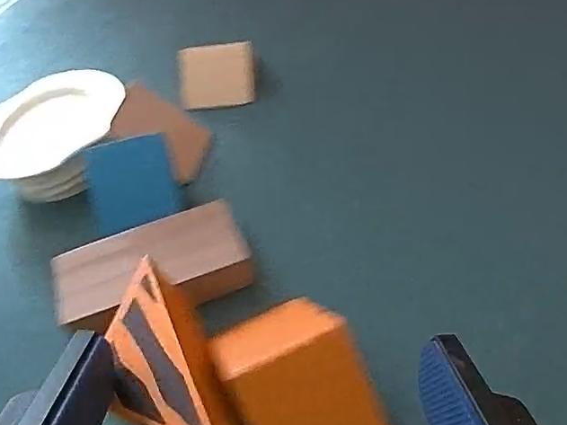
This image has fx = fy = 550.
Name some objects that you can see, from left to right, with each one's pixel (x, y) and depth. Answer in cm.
blue block: [130, 182]; 18.5 cm
brown wooden block: [142, 111]; 20.5 cm
wooden rectangular block: [201, 249]; 16.6 cm
wooden cube: [219, 75]; 23.6 cm

